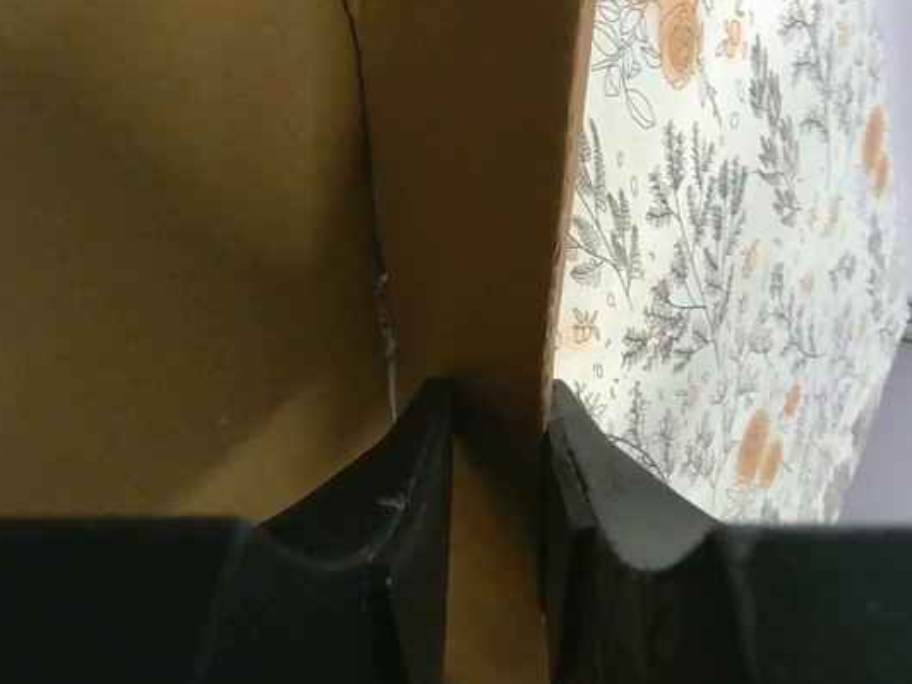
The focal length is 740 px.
the box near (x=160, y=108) horizontal side vs hand ... left
depth of the box ... 4 inches
